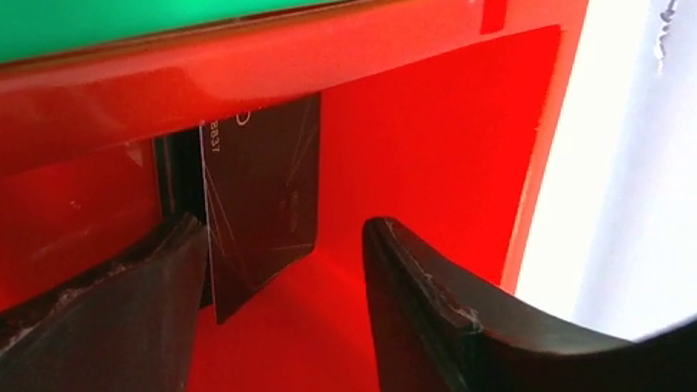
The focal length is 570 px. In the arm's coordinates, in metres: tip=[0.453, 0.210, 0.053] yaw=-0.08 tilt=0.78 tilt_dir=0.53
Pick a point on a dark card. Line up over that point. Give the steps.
Dark card: at (260, 155)
Going straight down, the gripper lands at: (244, 194)
Gap right in the image ≈ 0.006 m
Gap up in the image ≈ 0.010 m
Image right, in the arm's axes = (cos(yaw), sin(yaw)) = (cos(-0.08), sin(-0.08)) = (0.997, -0.080)
Image up, in the arm's axes = (-sin(yaw), cos(yaw)) = (0.080, 0.997)
Move = gap right × image right + gap up × image up = 0.006 × (0.997, -0.080) + 0.010 × (0.080, 0.997) = (0.007, 0.009) m
Target = tip + move = (0.453, 0.210) + (0.007, 0.009) = (0.460, 0.219) m
Length of the move = √(0.007² + 0.009²) = 0.011 m
Already lined up (within 0.02 m)? 0.011 < 0.02, so yes
